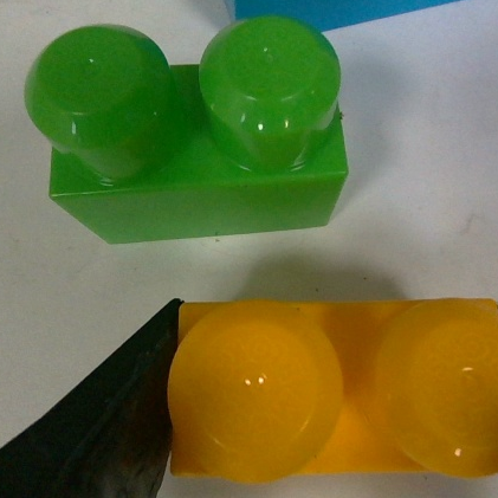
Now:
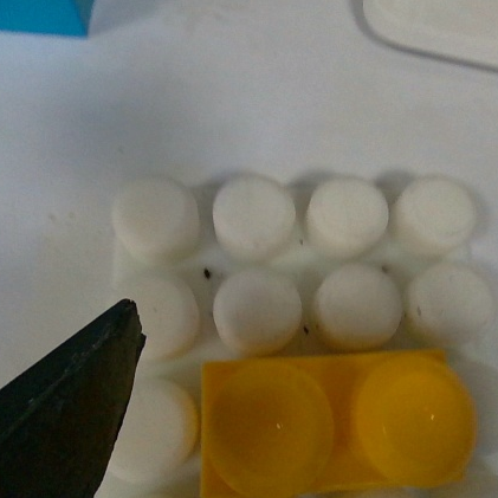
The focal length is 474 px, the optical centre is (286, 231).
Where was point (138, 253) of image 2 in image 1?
out of view
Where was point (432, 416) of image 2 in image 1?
moved
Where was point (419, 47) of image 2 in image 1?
out of view
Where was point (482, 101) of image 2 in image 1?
out of view
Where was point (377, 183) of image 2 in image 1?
out of view
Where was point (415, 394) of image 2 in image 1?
moved
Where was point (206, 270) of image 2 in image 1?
out of view
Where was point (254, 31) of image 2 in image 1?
out of view
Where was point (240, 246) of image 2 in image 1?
out of view
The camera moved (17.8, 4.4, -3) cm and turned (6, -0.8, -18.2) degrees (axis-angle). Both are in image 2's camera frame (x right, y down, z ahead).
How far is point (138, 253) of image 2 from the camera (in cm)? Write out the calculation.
In image 1: out of view, so can't triangulate
Depth by eye ≈ 14.5 cm
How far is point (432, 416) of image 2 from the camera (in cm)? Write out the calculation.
In image 1: it moved, so can't triangulate
Depth by eye ≈ 9.8 cm
